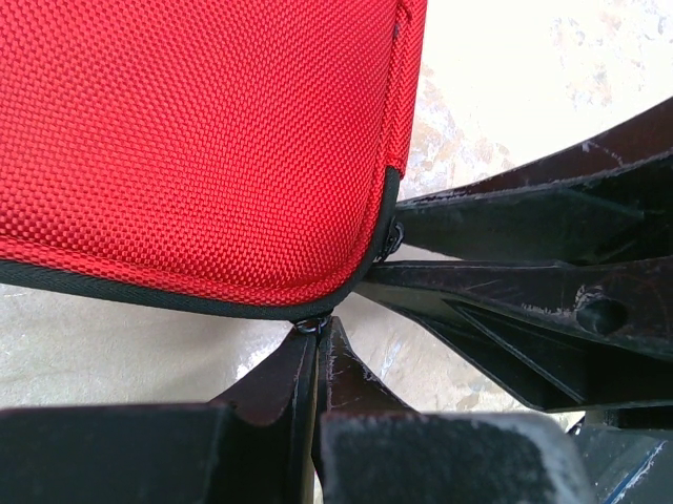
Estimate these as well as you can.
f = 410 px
Question: What's the depth to point (487, 331)?
Answer: 121 mm

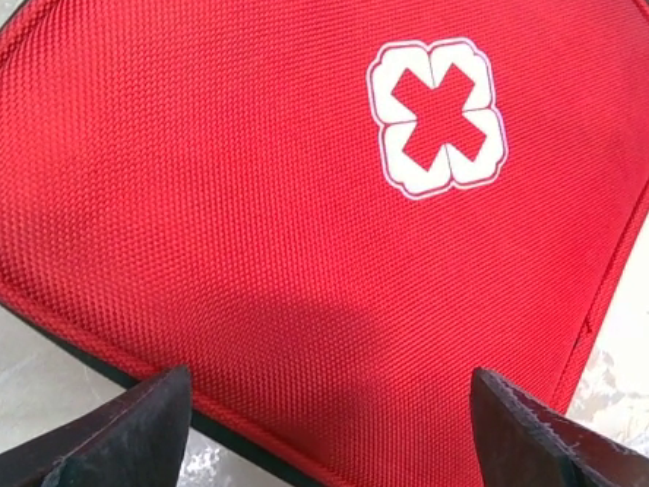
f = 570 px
Question: What's the depth to point (41, 223)?
Answer: 140 mm

